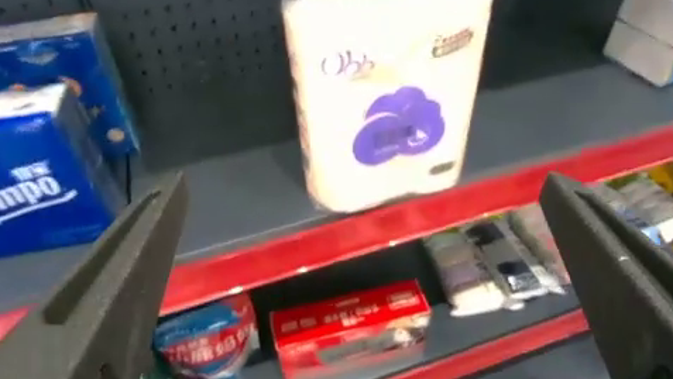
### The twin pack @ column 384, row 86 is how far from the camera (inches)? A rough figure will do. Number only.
14

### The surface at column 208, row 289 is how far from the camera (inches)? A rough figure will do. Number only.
16

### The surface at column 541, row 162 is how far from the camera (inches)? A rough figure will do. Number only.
19

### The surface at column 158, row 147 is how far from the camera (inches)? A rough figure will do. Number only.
21

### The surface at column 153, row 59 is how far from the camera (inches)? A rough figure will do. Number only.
23

